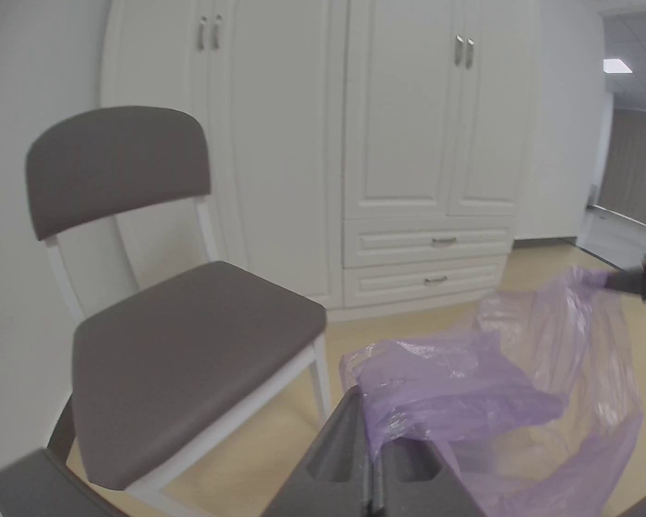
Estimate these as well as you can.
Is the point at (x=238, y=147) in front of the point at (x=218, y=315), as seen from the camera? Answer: no
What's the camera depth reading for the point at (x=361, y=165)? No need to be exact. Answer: 729 millimetres
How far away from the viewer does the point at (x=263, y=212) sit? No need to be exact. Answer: 772 millimetres
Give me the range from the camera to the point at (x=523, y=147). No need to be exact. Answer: 708 millimetres
